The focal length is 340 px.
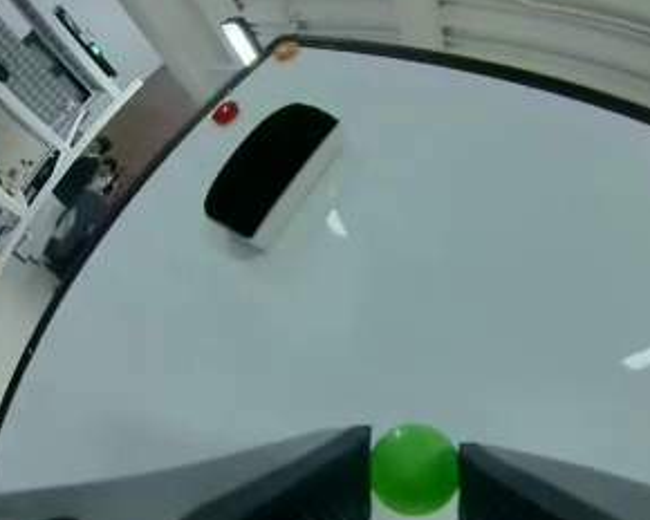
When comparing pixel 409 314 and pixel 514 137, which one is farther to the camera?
pixel 514 137

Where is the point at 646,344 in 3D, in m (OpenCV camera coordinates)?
(0.163, 0.045, 0.122)

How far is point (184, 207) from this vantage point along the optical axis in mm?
300

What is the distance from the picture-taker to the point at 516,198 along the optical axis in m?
0.19

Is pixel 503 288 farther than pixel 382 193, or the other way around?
pixel 382 193

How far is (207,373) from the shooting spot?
0.21 meters

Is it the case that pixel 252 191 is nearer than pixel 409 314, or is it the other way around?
pixel 409 314

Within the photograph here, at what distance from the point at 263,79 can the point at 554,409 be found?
15.81 inches

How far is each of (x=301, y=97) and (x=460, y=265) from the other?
0.23m

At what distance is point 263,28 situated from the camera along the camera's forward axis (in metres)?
2.30

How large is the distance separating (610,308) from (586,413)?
2.32 inches

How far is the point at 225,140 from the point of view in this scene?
0.33 meters

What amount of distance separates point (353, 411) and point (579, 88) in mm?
294

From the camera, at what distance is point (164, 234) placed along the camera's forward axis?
29.5cm

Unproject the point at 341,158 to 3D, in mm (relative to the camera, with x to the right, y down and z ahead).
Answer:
(11, -78, 256)

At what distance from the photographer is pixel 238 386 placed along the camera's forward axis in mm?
203

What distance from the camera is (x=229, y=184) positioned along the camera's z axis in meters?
0.24

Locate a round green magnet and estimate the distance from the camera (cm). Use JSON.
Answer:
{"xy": [415, 471], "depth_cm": 9.5}
